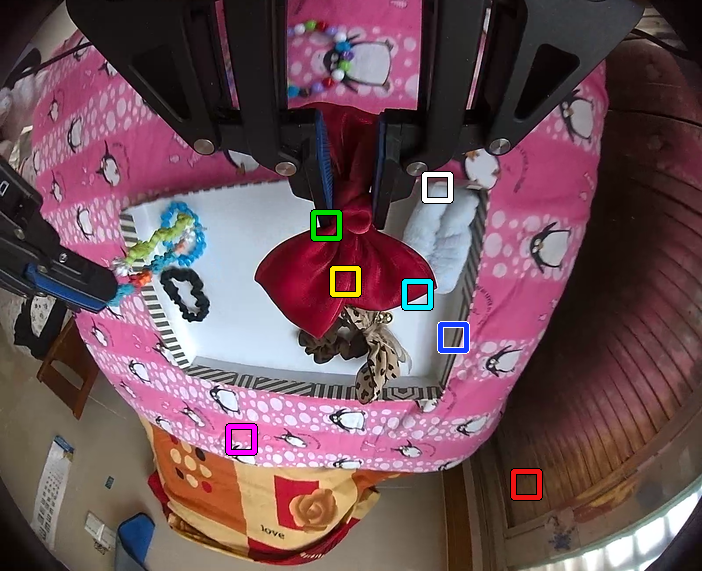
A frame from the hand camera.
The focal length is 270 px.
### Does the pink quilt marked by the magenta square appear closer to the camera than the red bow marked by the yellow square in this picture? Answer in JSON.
{"answer": false}

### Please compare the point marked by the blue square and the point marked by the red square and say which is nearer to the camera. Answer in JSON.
{"answer": "point marked by the blue square"}

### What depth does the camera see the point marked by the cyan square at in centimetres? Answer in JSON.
{"answer_cm": 11.1}

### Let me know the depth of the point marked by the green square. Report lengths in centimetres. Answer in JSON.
{"answer_cm": 11.1}

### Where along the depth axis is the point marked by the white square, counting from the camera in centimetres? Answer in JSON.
{"answer_cm": 16.5}

